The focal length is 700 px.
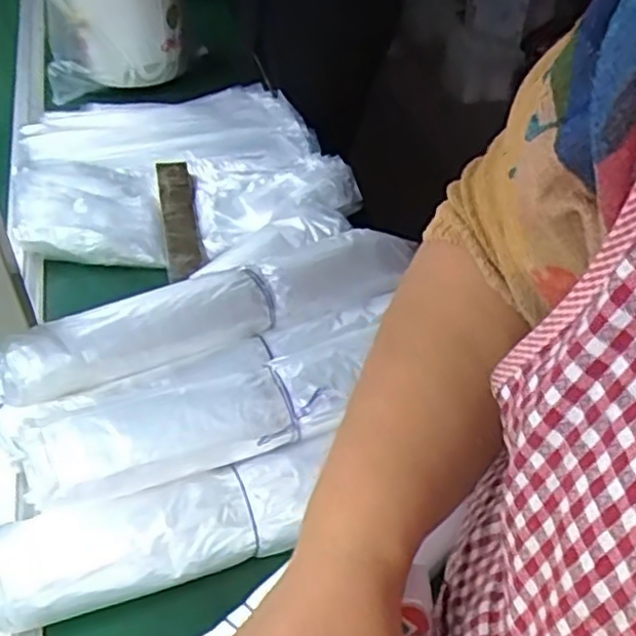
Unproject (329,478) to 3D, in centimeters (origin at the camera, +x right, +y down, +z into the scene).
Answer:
(0.5, 7.2, 31.2)

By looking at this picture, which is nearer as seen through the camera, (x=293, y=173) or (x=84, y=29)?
(x=293, y=173)

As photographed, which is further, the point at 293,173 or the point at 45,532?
the point at 293,173

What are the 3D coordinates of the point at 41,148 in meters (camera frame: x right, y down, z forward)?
(-0.360, -0.220, 0.912)

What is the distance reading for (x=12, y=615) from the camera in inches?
17.54

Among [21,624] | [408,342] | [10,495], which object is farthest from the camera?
[10,495]

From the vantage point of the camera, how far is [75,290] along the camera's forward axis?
0.785 meters

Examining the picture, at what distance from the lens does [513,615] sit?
0.838 ft

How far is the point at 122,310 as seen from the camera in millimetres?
559

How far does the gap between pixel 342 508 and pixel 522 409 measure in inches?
3.52

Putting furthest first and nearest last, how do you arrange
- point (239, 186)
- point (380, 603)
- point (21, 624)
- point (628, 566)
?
1. point (239, 186)
2. point (21, 624)
3. point (380, 603)
4. point (628, 566)

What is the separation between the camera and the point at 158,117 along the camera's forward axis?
99.4 cm

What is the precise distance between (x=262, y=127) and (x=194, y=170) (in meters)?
0.139

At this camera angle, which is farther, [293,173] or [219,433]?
[293,173]

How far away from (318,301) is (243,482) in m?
0.205

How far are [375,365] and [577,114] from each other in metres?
0.151

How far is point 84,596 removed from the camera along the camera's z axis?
46.3cm

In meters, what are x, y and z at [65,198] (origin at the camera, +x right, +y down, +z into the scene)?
(-0.284, -0.134, 0.785)

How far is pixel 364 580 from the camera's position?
10.70 inches

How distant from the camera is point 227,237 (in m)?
0.778

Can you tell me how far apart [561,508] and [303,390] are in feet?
1.042

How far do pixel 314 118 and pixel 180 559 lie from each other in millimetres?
977

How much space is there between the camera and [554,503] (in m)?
0.236
